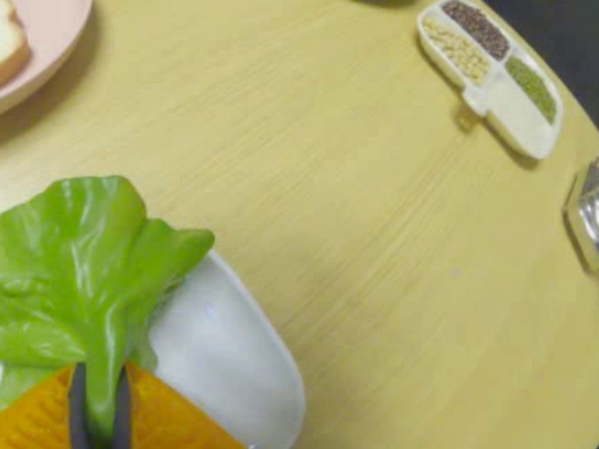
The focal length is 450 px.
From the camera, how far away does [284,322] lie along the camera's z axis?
21.8cm

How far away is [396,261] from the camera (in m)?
0.26

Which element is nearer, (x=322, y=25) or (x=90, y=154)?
(x=90, y=154)

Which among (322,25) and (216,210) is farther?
(322,25)

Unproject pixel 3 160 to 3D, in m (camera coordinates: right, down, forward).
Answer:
(-0.140, -0.036, 0.179)

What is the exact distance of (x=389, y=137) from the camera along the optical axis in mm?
289

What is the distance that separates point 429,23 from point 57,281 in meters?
0.36

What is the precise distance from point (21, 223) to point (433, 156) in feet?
0.85

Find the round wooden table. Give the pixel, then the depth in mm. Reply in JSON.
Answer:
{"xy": [314, 127], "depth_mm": 267}

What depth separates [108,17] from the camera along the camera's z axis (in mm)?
238

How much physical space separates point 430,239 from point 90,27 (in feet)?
0.84

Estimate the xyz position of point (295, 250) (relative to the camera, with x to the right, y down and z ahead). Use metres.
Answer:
(-0.002, 0.015, 0.233)

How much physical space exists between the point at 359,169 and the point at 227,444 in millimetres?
201

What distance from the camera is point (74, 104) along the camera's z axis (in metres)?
0.21

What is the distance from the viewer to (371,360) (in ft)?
0.76

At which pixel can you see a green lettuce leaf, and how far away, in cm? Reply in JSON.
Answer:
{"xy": [68, 270], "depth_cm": 13.3}

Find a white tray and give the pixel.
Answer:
(234, 345)

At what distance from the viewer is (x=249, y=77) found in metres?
0.26

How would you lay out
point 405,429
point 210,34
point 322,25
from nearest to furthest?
point 405,429
point 210,34
point 322,25

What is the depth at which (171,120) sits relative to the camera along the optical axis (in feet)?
0.75
